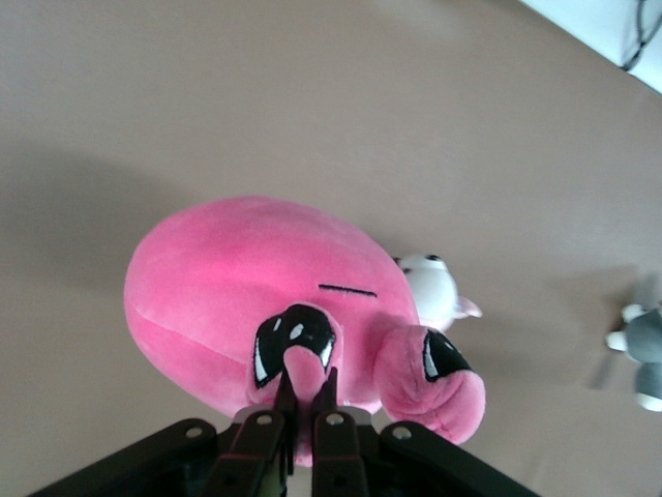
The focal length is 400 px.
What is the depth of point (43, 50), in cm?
43.6
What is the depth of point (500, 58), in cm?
61.8
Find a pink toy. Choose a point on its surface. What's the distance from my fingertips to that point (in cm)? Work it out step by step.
Where the fingertips would meet: at (309, 404), depth ≈ 16.4 cm
Pink toy: at (249, 287), depth ≈ 18.8 cm
Forward = object depth − fingertip depth = 18.8 − 16.4 = 2.4 cm
Right of the fingertips ≈ -2.9 cm
Down from the fingertips ≈ -4.6 cm
Straight-line distance = √(forward² + right² + down²) = √(2.4² + (-2.9)² + (-4.6)²) = 5.9 cm
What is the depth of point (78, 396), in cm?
54.7
